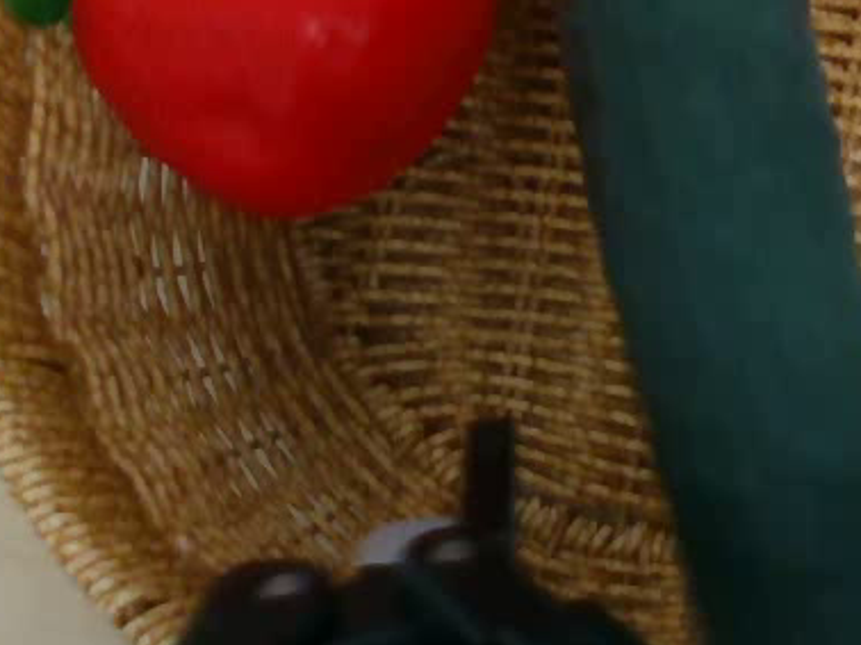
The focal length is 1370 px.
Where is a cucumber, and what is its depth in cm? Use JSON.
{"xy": [720, 229], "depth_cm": 18.4}
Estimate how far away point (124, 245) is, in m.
0.274
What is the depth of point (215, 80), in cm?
23.4
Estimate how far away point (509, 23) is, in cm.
29.7
